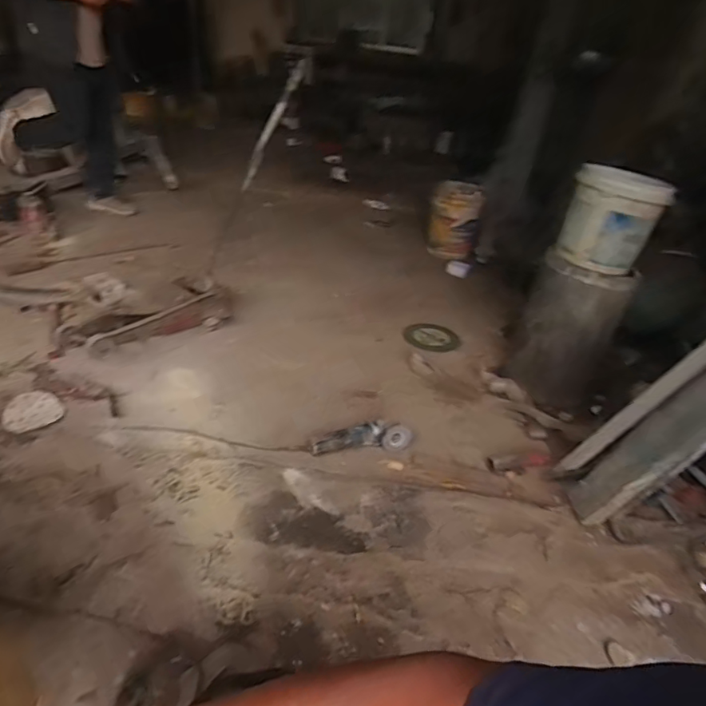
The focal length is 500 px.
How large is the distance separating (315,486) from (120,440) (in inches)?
21.32

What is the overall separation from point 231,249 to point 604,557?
78.69 inches

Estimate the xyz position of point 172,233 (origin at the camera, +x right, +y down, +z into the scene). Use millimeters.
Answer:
(-950, -630, 2635)

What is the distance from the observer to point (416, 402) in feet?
5.445

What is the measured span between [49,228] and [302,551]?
2.189 m

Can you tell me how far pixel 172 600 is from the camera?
3.304 ft

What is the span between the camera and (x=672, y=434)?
3.786ft

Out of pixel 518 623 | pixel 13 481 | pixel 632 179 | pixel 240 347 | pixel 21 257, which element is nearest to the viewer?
pixel 518 623

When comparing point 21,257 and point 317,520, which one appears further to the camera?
point 21,257

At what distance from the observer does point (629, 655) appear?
100.6cm

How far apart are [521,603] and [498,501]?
0.852 feet

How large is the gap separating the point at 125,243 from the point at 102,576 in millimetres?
1944

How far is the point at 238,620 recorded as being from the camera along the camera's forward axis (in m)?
0.989

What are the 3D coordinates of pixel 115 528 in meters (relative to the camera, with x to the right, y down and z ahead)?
(-0.527, 0.389, 1.107)

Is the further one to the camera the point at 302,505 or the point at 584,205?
the point at 584,205

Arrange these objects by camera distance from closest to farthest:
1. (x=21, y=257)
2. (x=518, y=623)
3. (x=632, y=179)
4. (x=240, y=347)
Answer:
1. (x=518, y=623)
2. (x=632, y=179)
3. (x=240, y=347)
4. (x=21, y=257)

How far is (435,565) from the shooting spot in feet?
3.703

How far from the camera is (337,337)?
185.0 centimetres

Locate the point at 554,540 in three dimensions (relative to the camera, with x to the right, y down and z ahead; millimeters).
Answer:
(490, 455, 1214)

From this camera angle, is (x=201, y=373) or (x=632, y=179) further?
(x=201, y=373)

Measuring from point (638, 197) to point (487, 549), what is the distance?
100.8 centimetres

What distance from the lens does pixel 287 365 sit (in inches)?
72.12

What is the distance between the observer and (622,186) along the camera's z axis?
137.8 centimetres
